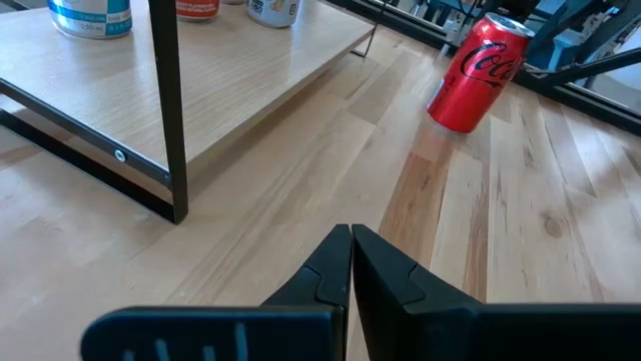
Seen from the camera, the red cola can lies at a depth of 13 inches.
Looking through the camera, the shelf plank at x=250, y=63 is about 11 inches away.
